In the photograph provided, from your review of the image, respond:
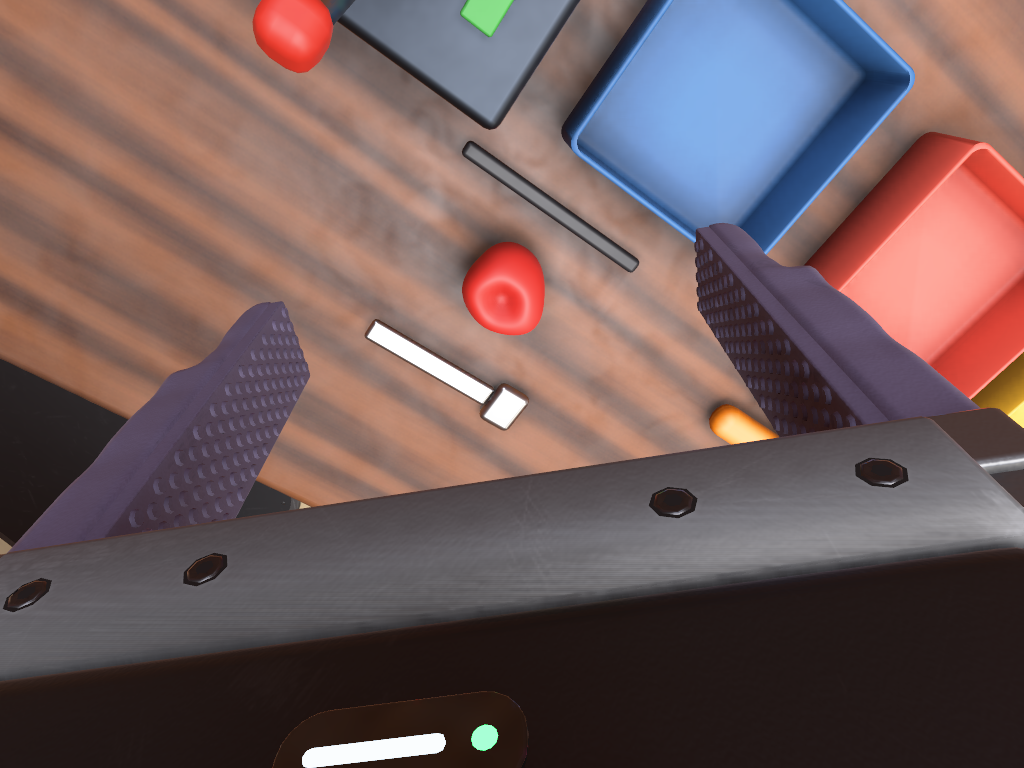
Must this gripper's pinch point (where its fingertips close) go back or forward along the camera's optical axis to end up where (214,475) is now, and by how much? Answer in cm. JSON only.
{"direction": "back", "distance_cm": 5.0}

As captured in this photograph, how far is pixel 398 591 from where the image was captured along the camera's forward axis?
65mm

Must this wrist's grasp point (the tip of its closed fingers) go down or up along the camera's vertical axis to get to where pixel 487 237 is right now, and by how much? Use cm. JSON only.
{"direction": "up", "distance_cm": 7.0}

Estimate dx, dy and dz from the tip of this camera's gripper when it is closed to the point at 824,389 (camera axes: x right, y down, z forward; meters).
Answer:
(0.053, 0.022, -0.082)

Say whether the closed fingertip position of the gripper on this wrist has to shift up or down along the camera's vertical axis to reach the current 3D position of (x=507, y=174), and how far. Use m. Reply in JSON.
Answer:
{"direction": "up", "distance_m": 0.101}

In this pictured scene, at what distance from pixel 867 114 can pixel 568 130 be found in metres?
0.16

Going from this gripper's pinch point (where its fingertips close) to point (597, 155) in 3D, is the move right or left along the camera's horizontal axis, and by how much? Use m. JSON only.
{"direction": "right", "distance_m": 0.056}

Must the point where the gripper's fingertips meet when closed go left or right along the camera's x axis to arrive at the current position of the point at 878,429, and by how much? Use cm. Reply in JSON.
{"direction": "right", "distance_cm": 4.5}

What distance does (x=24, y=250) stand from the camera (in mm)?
409

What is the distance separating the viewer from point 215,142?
386 mm

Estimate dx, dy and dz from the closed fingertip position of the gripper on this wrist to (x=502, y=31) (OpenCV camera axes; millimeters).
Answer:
(1, -138, 120)

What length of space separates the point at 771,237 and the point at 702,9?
0.422ft

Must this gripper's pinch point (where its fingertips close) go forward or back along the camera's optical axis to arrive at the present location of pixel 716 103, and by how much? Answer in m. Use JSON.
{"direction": "forward", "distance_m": 0.202}

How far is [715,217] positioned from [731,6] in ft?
0.38

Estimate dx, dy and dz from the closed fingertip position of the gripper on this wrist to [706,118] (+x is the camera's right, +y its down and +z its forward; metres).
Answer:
(0.118, -0.132, 0.205)

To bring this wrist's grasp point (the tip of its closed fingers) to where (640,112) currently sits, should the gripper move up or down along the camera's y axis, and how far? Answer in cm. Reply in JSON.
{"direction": "up", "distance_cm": 13.5}

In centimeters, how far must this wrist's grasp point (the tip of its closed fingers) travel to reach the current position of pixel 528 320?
20.9

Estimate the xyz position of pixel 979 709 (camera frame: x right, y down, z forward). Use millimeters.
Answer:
(31, 22, 45)

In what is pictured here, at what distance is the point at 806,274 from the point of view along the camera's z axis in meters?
0.14

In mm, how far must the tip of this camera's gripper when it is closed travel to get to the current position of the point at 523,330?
212
